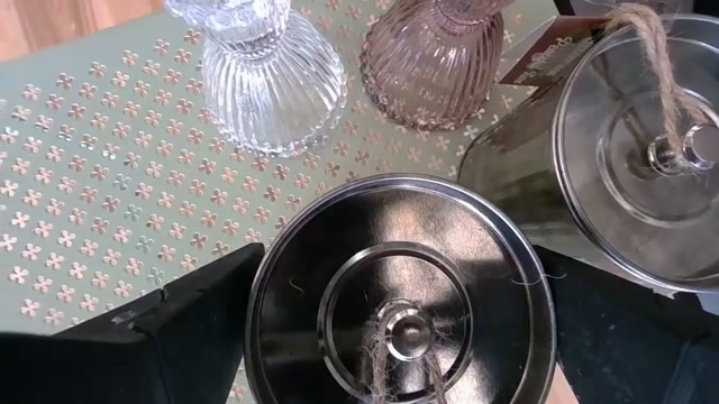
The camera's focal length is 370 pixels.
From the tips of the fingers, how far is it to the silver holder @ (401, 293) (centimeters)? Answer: Estimated at 2.2 centimeters.
